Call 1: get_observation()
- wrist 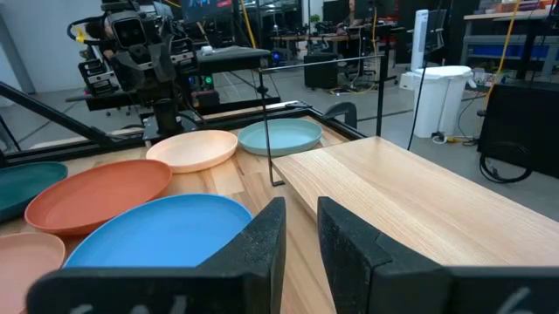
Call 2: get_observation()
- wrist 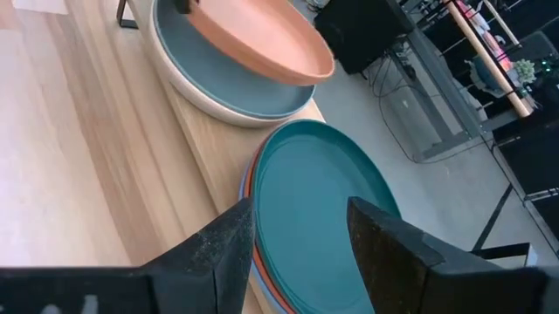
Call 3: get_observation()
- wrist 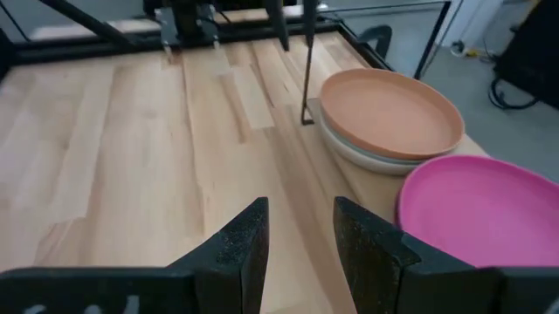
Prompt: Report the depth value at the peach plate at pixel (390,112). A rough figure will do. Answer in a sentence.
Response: Measured from the camera, the peach plate at pixel (390,112) is 0.41 m away.

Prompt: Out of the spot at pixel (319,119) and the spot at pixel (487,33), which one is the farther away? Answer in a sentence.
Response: Comparing the spot at pixel (319,119) with the spot at pixel (487,33), the object at greater depth is the spot at pixel (487,33).

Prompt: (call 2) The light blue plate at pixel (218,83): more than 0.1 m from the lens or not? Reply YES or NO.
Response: YES

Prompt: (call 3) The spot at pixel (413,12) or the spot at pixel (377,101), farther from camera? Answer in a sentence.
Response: Between the spot at pixel (413,12) and the spot at pixel (377,101), the greater distance from the camera belongs to the spot at pixel (413,12).

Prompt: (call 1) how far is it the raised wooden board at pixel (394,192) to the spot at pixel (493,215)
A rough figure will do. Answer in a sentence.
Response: Going straight from the raised wooden board at pixel (394,192) to the spot at pixel (493,215) covers 0.10 m.

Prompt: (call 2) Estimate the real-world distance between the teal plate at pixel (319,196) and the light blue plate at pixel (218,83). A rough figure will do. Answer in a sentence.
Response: A string stretched from the teal plate at pixel (319,196) to the light blue plate at pixel (218,83) would measure 0.15 m.

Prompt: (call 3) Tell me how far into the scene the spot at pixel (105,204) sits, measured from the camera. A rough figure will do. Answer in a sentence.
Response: Seen from the camera, the spot at pixel (105,204) lies at a depth of 0.36 m.

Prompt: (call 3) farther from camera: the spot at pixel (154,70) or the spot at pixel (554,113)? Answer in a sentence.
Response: Given the spot at pixel (154,70) and the spot at pixel (554,113), the farther one from the lens is the spot at pixel (554,113).

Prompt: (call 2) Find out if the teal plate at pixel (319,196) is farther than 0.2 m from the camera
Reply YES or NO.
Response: YES

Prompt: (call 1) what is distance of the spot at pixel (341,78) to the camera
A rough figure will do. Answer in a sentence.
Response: The camera's distance to the spot at pixel (341,78) comes out to 4.64 m.

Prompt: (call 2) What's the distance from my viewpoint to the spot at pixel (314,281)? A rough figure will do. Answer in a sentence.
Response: The spot at pixel (314,281) is at a depth of 0.24 m.

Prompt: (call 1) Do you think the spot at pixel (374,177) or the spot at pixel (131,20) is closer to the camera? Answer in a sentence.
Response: Of the spot at pixel (374,177) and the spot at pixel (131,20), the lower depth value goes to the spot at pixel (374,177).

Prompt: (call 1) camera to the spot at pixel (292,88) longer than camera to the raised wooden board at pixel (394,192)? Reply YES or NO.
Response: YES

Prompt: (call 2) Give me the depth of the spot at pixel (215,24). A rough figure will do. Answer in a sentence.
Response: The camera is separated from the spot at pixel (215,24) by 0.22 m.

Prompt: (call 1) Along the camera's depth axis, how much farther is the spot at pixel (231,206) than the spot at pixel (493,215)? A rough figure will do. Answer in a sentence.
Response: The extra depth of the spot at pixel (231,206) over the spot at pixel (493,215) is 0.07 m.

